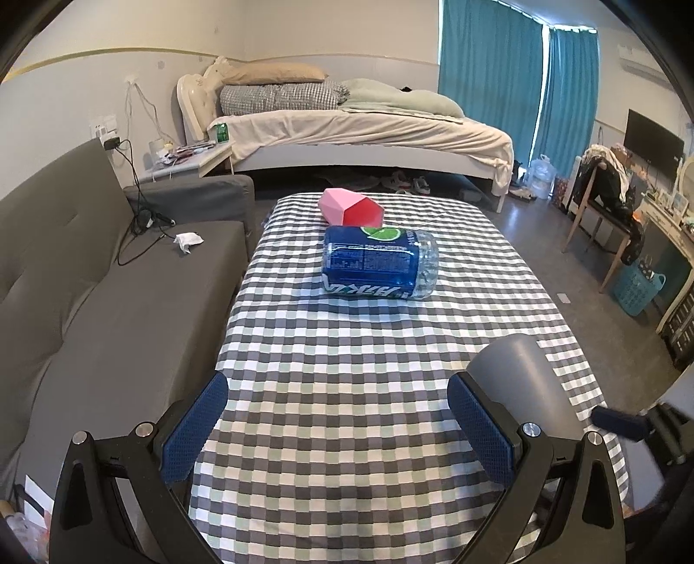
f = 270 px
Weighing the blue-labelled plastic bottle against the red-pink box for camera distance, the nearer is the blue-labelled plastic bottle.
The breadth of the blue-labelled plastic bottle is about 2.7 inches.
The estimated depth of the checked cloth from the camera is 6.5 inches.
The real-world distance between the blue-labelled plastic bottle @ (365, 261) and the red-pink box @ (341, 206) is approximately 4.5 inches.
